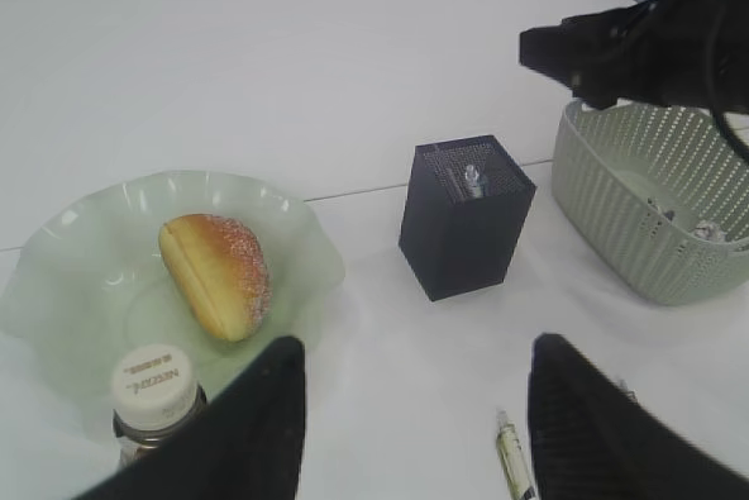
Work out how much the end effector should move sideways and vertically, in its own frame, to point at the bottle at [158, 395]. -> 0.100 meters left, then 0.082 meters down
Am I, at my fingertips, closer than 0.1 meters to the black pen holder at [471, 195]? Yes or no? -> No
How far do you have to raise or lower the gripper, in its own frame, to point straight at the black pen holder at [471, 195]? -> 0.075 meters down
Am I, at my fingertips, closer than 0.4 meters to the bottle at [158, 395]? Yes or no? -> Yes
